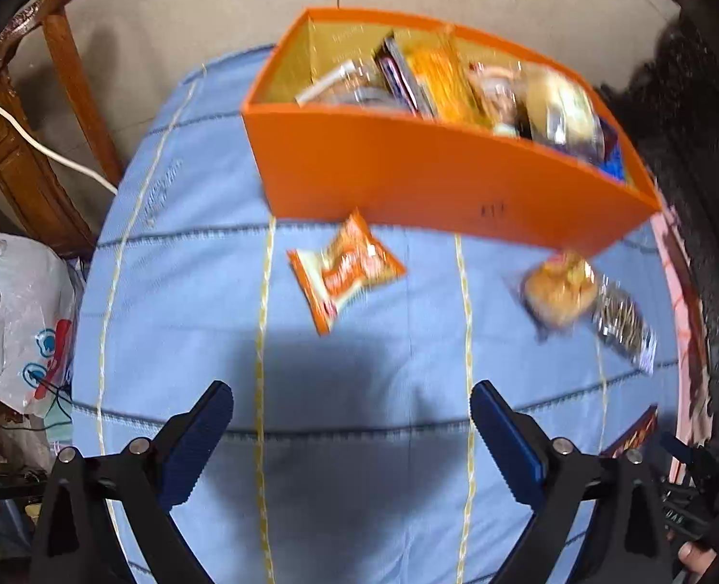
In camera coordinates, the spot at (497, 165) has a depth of 6.3 in.
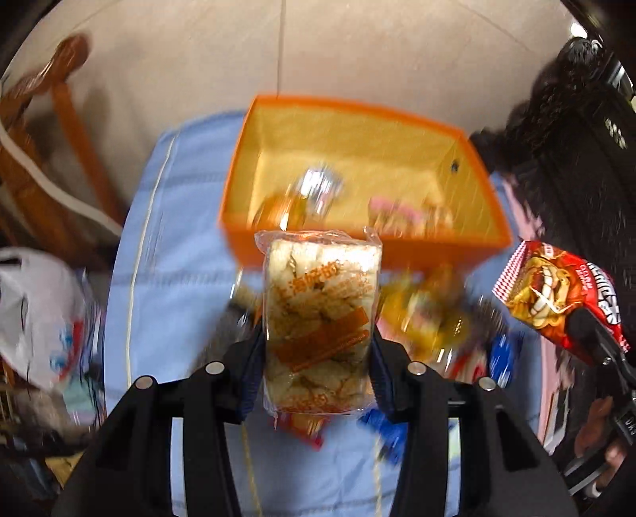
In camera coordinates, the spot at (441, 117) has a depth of 15.7 in.
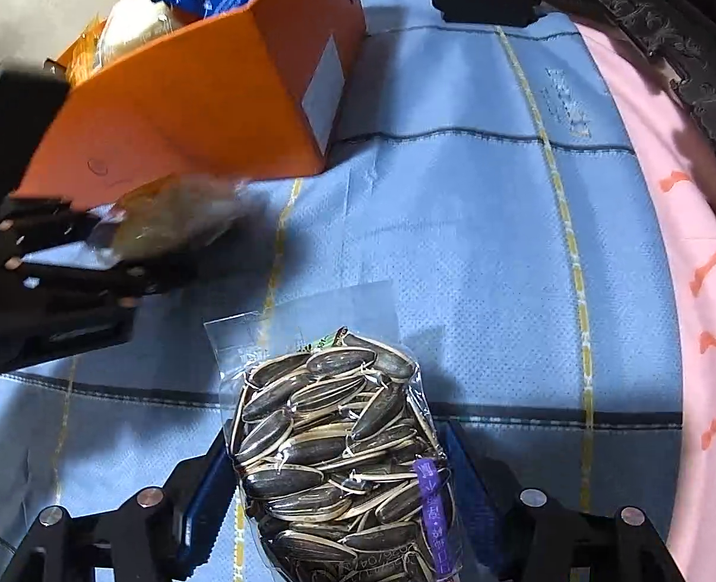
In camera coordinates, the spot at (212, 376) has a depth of 6.5 in.
